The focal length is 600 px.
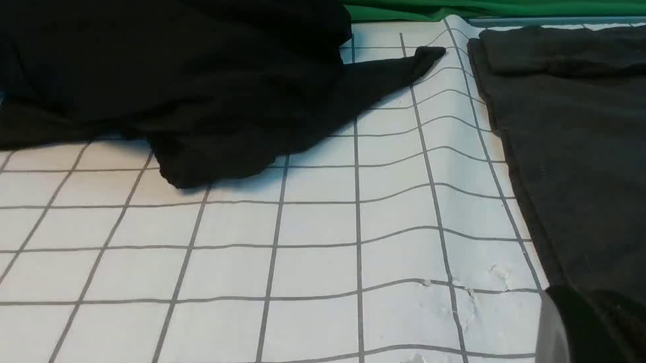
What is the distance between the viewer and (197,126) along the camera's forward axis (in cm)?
34.0

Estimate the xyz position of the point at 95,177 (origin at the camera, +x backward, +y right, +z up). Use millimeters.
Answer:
(-387, -142, 3)

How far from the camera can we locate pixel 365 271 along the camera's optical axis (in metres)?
0.314

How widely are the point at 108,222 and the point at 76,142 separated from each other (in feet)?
0.305

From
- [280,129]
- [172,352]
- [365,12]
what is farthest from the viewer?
[365,12]

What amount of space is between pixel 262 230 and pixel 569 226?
6.84 inches

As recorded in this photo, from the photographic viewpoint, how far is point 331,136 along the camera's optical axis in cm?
42.4

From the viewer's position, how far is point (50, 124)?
40.9 centimetres

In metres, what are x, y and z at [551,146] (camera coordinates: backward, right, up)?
(-0.396, 0.154, 0.024)

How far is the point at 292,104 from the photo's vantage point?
0.382 meters

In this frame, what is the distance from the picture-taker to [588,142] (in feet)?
1.293

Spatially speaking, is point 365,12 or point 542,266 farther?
point 365,12

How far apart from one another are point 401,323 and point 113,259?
15.7 centimetres

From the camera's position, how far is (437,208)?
1.146 feet

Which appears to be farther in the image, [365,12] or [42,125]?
[365,12]

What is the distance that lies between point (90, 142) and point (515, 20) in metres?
0.394

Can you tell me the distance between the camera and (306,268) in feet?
1.043

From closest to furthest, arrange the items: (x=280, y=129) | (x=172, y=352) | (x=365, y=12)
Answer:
(x=172, y=352)
(x=280, y=129)
(x=365, y=12)

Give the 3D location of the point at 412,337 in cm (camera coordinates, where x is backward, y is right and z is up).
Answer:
(-27.8, 4.2, -7.3)

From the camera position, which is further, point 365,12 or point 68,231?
point 365,12

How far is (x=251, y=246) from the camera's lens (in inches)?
13.15

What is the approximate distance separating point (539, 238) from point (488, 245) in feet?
0.100

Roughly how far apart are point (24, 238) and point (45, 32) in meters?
0.125
